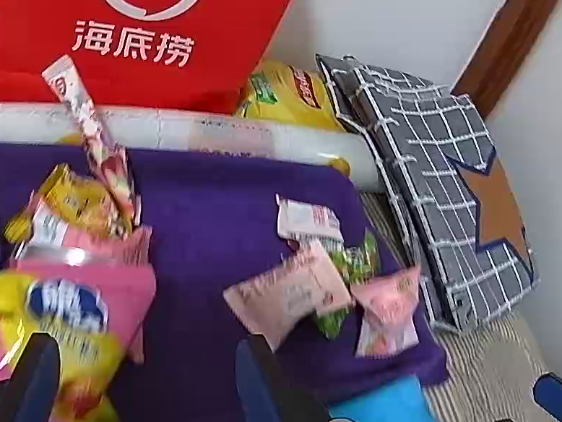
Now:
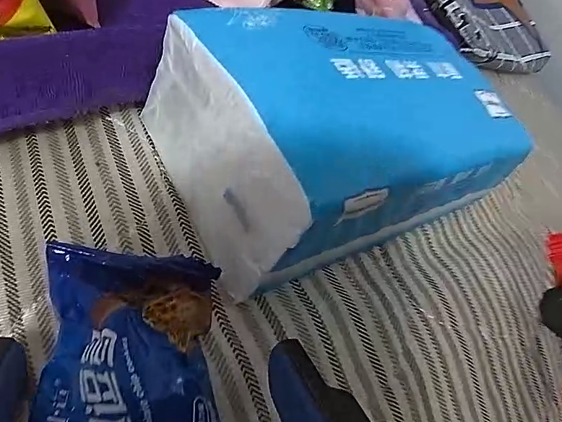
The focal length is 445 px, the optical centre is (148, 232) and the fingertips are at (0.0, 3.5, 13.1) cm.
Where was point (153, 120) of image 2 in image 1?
out of view
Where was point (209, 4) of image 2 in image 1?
[237, 323]
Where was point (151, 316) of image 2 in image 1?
out of view
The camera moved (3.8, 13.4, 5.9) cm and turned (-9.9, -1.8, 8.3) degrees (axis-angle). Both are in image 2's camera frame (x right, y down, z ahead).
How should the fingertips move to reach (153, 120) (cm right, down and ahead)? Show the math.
Match in image 1: out of view, so can't triangulate
Estimated depth ≈ 17.2 cm
Right of the camera = (x - centre x) * depth / focal length = (153 - 148) * 17.2 / 445 = 0.2 cm
Down from the camera = (y - centre y) * depth / focal length = (120 - 232) * 17.2 / 445 = -4.3 cm
From the fingertips = (right, down, depth) - fingertips = (0.2, -4.3, 17.2) - (0.0, 3.5, 13.1) = (0.2, -7.8, 4.1) cm
Would closing now pinch that exact spot? no
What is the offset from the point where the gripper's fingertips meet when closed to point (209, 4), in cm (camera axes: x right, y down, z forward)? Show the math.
Match in image 1: (237, 323)
Lens distortion: too large to triangulate
Estimated depth ≈ 23.7 cm
Right of the camera ≈ 3.6 cm
Down from the camera ≈ -13.5 cm
From the fingertips = (right, down, depth) - fingertips = (3.6, -13.5, 23.7) - (0.0, 3.5, 13.1) = (3.6, -17.0, 10.6) cm
Would closing now pinch that exact spot? no
